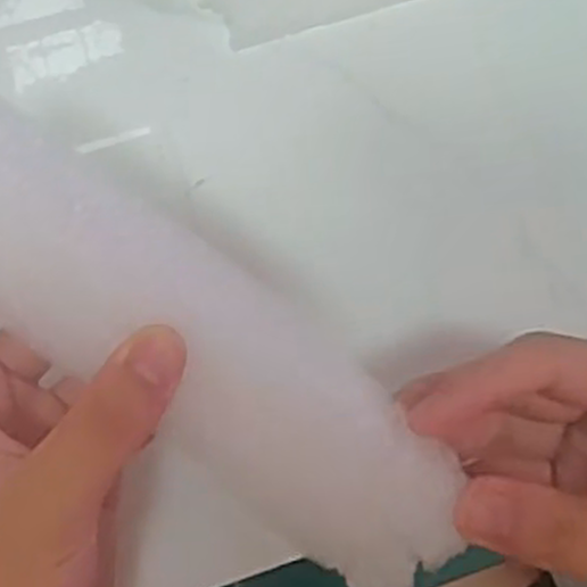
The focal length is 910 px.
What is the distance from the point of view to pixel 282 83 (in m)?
0.374

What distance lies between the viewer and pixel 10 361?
11.06 inches

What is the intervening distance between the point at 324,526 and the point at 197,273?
0.081 meters

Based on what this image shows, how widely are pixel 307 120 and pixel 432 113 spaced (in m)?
0.052

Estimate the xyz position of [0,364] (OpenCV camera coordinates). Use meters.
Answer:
(-0.089, 0.021, 0.272)

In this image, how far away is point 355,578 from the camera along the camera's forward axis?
10.84 inches

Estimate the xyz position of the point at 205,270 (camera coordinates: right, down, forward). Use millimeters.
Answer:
(-25, -7, 255)

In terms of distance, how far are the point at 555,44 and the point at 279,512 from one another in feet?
0.765

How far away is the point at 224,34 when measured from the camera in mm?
374

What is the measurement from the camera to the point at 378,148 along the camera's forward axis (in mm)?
372

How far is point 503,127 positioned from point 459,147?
2.1cm

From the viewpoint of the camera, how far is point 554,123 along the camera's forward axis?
1.256 feet

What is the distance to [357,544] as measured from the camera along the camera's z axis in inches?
10.68

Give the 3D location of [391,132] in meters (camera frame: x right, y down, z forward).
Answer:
(0.040, -0.066, 0.375)

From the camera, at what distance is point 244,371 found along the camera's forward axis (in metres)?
0.262

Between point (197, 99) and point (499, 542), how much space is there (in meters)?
0.201

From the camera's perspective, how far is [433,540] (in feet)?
0.877

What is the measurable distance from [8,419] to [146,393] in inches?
2.09
